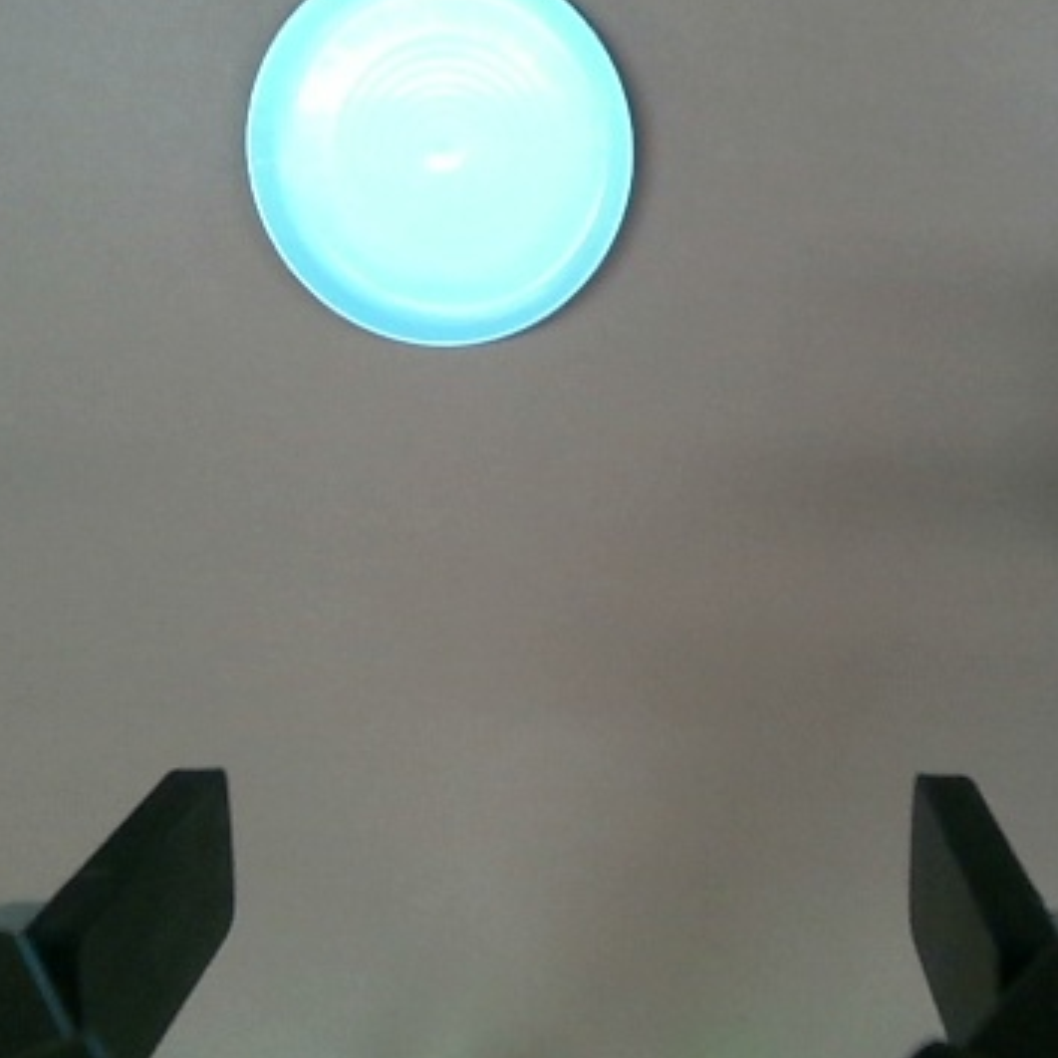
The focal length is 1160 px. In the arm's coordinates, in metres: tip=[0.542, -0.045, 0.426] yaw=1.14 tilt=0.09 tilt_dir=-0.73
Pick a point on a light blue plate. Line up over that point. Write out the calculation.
Light blue plate: at (443, 150)
Where the gripper would land: (645, 377)
Error right in the image ≈ -0.095 m
Error up in the image ≈ 0.114 m
Image right, in the arm's axes = (cos(yaw), sin(yaw)) = (cos(1.14), sin(1.14)) = (0.418, 0.909)
Image up, in the arm's axes = (-sin(yaw), cos(yaw)) = (-0.909, 0.418)
Move = error right · image right + error up · image up = -0.095 · (0.418, 0.909) + 0.114 · (-0.909, 0.418) = (-0.143, -0.039) m
Target = tip + move = (0.542, -0.045) + (-0.143, -0.039) = (0.399, -0.084) m
Length of the move = √((-0.143)² + (-0.039)²) = 0.148 m
Lined up already (within 0.02 m)? 0.148 ≥ 0.02, so no
